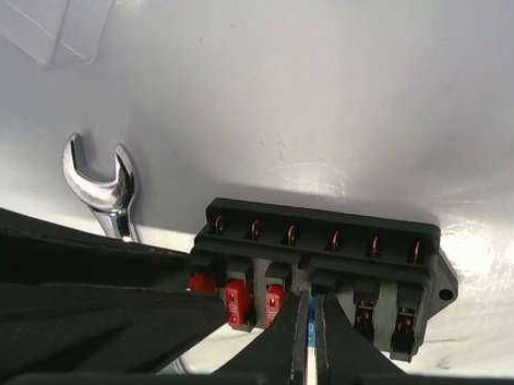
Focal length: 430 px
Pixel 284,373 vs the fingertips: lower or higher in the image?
Lower.
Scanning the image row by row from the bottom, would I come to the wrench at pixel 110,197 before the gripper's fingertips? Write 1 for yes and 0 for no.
0.
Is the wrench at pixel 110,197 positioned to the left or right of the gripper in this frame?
Left.
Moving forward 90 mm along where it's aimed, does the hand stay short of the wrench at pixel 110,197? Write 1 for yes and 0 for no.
0
